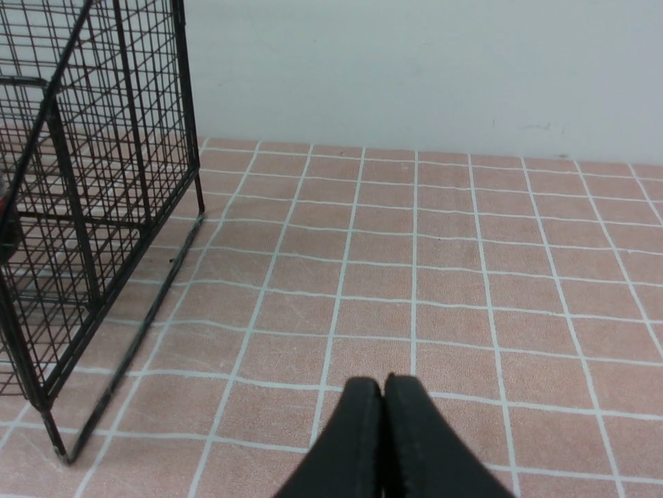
300 mm: is point (x=267, y=287) farther than that from the camera? (Y/N)
Answer: Y.
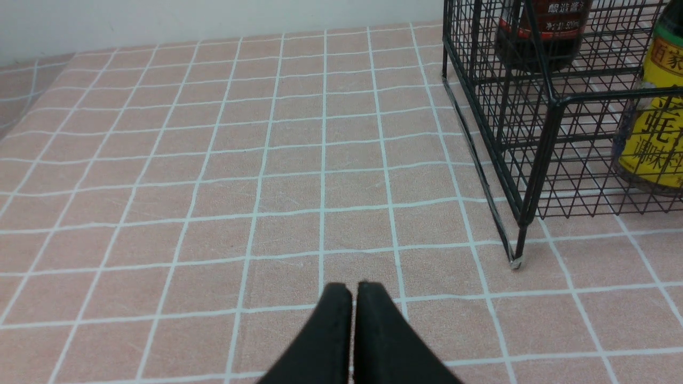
400 mm: is the rack at (x=539, y=149) farther than that from the camera? (Y/N)
Answer: N.
